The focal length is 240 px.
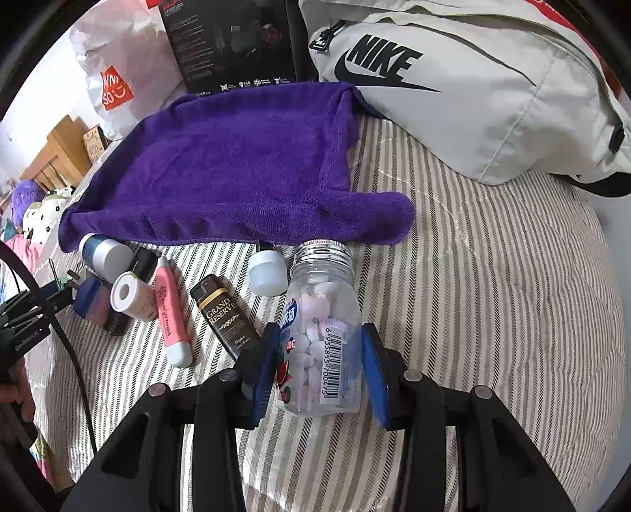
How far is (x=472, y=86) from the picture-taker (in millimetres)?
116

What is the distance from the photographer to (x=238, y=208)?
0.452 feet

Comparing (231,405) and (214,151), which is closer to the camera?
(231,405)

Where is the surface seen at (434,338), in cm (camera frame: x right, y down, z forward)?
(6.8, 4.2, 12.9)

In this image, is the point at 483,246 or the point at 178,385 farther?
the point at 483,246

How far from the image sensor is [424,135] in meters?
0.192

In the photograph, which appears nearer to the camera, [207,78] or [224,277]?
[224,277]

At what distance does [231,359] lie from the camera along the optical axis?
0.437 feet

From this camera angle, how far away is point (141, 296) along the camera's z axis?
13.2cm

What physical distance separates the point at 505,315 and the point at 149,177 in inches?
14.71

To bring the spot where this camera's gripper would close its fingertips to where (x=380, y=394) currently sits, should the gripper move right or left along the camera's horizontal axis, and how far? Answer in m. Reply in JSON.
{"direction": "right", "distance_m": 0.019}

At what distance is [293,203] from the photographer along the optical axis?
0.439 feet

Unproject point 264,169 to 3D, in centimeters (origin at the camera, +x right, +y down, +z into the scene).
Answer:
(-5.0, -8.8, 20.0)

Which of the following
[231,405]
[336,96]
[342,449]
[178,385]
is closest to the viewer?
[231,405]

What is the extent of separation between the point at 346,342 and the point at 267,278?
6.3cm

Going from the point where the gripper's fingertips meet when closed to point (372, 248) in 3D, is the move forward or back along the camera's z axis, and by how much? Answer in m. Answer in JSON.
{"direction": "forward", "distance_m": 0.031}

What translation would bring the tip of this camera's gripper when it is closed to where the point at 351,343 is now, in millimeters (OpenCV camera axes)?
(12, -4, -30)

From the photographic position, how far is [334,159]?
0.511 ft

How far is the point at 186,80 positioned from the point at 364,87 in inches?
12.89

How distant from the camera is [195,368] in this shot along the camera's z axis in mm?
131

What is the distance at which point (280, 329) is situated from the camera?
0.105 meters

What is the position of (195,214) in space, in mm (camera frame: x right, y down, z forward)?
(-83, -36, 143)

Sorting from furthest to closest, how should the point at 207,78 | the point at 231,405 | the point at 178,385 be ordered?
the point at 207,78, the point at 178,385, the point at 231,405

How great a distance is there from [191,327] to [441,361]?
6.33 inches

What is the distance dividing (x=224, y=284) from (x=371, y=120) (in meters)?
0.235

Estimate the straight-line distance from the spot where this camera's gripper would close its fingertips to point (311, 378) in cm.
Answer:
4.3

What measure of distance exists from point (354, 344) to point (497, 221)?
0.550 ft
